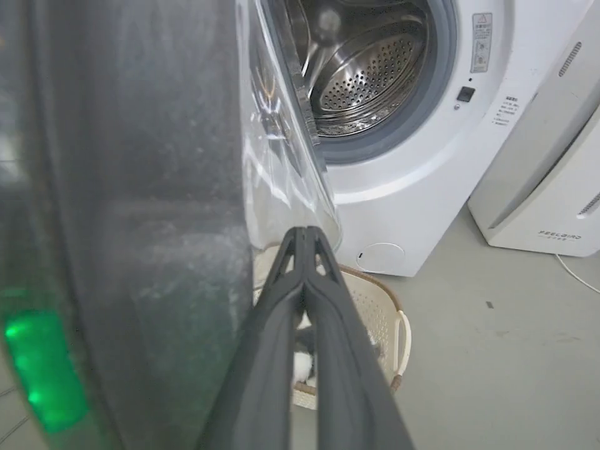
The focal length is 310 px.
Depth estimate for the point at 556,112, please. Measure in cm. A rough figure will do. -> Roughly 70 centimeters from the viewpoint.
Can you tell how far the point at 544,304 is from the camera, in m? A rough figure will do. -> Looks like 0.80 meters.
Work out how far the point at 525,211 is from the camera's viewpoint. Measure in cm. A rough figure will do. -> 81 centimeters or so.
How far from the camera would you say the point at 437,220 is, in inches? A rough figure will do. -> 25 inches, roughly.
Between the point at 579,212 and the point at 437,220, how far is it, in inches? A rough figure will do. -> 21 inches or so.
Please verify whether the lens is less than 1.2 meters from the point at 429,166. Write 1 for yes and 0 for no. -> 1
